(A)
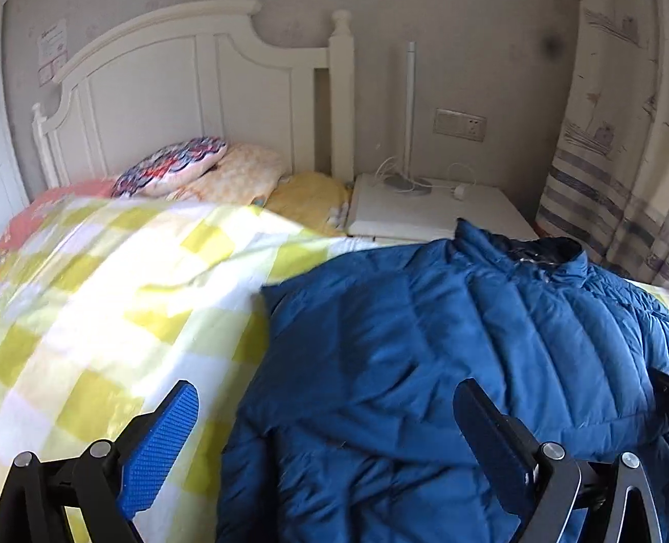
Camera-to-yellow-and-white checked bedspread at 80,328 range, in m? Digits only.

0.204

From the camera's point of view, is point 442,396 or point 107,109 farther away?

point 107,109

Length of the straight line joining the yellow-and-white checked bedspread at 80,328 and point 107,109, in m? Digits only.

1.225

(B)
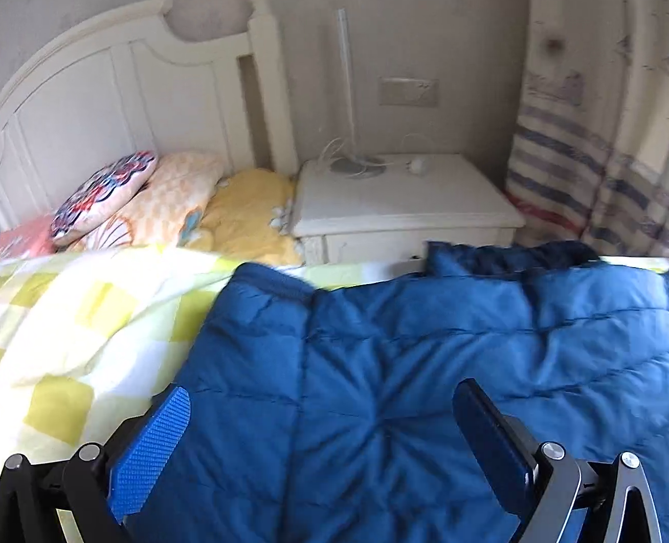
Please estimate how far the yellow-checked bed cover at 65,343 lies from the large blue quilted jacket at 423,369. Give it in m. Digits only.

0.289

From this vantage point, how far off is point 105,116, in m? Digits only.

0.734

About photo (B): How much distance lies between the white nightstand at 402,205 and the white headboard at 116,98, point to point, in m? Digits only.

0.921

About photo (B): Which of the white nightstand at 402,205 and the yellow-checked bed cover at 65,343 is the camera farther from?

white nightstand

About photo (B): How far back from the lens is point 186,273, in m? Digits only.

0.307

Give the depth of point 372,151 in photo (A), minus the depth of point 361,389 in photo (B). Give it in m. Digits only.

0.852

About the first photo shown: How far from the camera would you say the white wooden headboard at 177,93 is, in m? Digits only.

0.888

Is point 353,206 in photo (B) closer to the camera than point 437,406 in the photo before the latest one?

no

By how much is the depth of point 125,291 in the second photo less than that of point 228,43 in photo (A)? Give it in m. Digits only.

0.515

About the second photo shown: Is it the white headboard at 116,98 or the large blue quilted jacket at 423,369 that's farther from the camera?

white headboard

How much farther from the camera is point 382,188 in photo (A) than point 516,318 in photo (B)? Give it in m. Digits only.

0.759

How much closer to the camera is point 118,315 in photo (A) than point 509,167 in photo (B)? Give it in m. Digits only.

0.493

